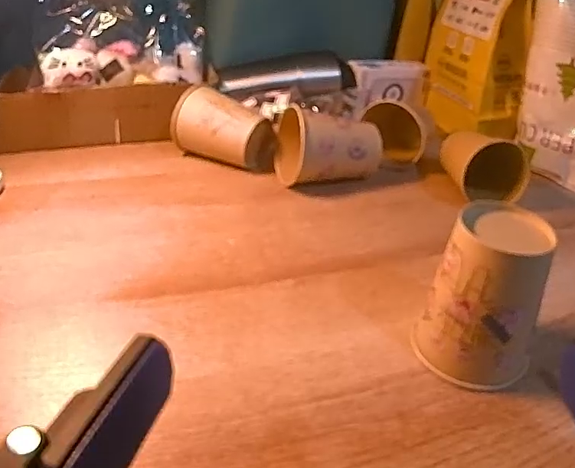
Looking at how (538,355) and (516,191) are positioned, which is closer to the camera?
(538,355)

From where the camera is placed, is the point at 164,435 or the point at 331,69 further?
the point at 331,69

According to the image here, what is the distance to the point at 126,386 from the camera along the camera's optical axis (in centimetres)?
9.3

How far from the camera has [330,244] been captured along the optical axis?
0.350m

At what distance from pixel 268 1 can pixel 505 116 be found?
1.065 feet

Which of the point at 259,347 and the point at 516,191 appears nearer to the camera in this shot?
the point at 259,347

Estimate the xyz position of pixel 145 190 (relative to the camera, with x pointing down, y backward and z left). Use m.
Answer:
(-0.037, -0.406, 0.127)

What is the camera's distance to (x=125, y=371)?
0.320ft

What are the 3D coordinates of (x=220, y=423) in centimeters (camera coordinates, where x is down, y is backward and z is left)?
(9.0, -21.1, 3.4)

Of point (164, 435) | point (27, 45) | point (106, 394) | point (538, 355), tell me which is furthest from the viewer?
point (27, 45)

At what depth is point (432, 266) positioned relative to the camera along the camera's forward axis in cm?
33.1

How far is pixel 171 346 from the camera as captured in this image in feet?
0.829

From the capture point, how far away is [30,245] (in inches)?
12.59

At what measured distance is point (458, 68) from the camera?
531 millimetres

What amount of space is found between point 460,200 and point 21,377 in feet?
1.271

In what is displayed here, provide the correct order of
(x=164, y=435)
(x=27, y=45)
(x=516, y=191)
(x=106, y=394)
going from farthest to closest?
1. (x=27, y=45)
2. (x=516, y=191)
3. (x=164, y=435)
4. (x=106, y=394)

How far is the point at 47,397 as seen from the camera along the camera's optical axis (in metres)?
0.210

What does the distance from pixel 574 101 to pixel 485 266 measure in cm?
33.9

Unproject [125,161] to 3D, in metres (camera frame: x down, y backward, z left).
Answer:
(-0.071, -0.453, 0.166)

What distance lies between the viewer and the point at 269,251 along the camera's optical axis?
0.338 m

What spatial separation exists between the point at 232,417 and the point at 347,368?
0.226 ft

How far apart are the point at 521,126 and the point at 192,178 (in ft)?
1.207

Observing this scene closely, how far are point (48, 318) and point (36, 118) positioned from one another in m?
0.274
